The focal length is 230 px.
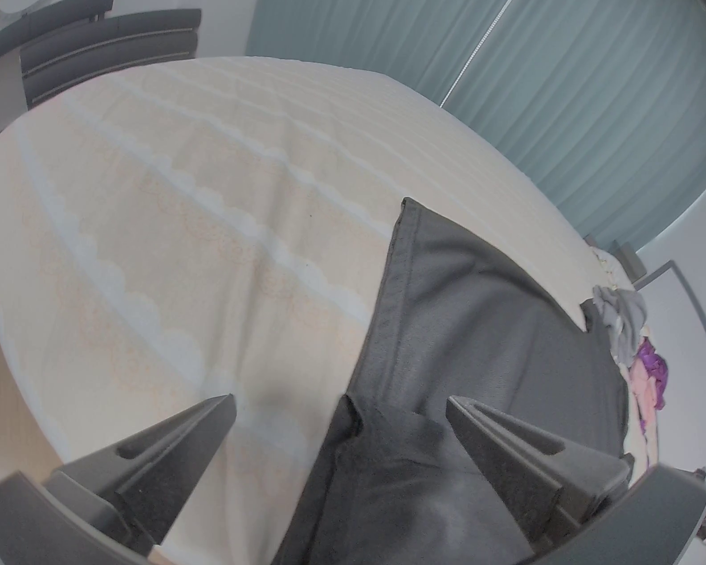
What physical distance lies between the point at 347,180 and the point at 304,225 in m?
0.08

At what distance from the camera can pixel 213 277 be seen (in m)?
0.11

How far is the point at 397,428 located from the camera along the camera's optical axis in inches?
3.88

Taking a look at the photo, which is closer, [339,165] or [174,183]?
[174,183]

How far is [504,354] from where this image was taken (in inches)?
6.32

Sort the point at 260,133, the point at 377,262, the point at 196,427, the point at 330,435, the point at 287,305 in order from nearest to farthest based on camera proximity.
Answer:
1. the point at 196,427
2. the point at 330,435
3. the point at 287,305
4. the point at 377,262
5. the point at 260,133

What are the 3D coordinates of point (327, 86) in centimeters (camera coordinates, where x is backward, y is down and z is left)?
(-37.4, -38.9, 4.5)

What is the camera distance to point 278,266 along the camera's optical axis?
0.12m

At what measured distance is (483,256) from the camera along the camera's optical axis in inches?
8.11

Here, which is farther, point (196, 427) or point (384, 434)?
point (384, 434)

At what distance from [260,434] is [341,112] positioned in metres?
0.38

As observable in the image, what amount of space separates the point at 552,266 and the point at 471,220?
234 millimetres

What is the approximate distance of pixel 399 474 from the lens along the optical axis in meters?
0.09

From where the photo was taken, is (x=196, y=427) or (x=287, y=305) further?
(x=287, y=305)

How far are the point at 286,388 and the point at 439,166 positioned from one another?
0.36 m

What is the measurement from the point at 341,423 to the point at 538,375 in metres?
0.19

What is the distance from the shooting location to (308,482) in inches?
3.01

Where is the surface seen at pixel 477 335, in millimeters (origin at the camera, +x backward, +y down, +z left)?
(-157, 39, -92)

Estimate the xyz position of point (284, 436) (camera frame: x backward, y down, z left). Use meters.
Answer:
(-0.085, 0.066, 0.029)

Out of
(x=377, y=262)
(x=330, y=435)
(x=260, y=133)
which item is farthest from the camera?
(x=260, y=133)

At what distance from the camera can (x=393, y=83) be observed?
2.581 feet

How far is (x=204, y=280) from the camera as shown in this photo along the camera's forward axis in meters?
0.10

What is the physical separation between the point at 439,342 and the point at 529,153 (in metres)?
1.63
